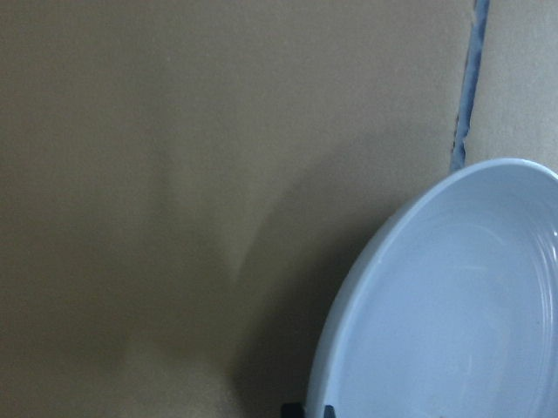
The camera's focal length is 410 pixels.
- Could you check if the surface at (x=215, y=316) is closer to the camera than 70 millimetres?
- No
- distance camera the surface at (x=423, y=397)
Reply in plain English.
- The camera is separated from the surface at (x=423, y=397) by 188 millimetres.
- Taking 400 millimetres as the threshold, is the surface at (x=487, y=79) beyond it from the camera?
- No
